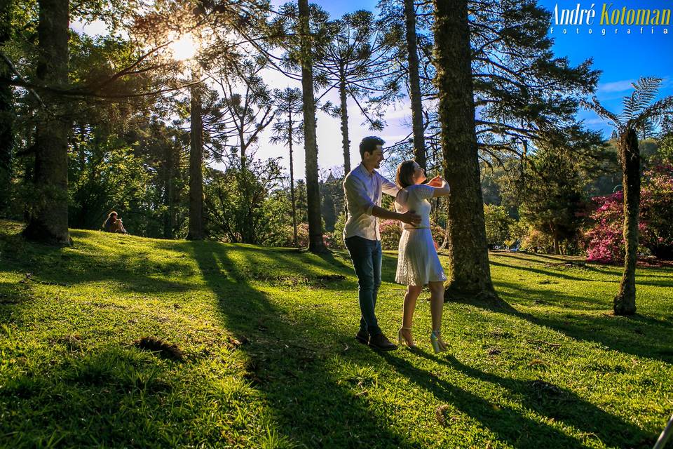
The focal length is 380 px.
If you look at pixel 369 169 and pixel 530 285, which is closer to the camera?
pixel 369 169

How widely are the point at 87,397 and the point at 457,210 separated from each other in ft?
18.3

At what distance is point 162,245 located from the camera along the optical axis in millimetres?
11266

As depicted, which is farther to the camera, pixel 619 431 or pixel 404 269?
pixel 404 269

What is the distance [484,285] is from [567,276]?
6705mm

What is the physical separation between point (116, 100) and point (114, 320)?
8.28ft

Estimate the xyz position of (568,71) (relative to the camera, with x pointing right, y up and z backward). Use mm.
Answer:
(6993, 4588, -11312)

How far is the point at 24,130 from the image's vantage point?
3.89m

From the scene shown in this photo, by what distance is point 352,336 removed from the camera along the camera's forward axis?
4023 mm

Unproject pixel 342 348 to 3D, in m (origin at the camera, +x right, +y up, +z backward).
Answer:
(0.06, -1.17, -3.54)

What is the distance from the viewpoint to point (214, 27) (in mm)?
4539

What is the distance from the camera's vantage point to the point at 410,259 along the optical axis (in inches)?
139

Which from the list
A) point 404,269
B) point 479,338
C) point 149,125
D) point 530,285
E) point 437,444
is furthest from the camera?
point 530,285

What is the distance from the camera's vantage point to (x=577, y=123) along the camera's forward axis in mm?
11422

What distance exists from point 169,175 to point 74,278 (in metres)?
29.3

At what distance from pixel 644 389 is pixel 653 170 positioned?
15.8 metres

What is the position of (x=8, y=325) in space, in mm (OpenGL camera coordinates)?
(-2558, -783, -2928)

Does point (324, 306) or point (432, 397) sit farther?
point (324, 306)

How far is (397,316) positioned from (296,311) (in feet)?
4.53

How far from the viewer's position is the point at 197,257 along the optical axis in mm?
9805

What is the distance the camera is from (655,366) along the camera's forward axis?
339 centimetres

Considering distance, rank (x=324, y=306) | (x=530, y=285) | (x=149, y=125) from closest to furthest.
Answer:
(x=324, y=306) → (x=149, y=125) → (x=530, y=285)

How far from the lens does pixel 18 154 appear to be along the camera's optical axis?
7098mm
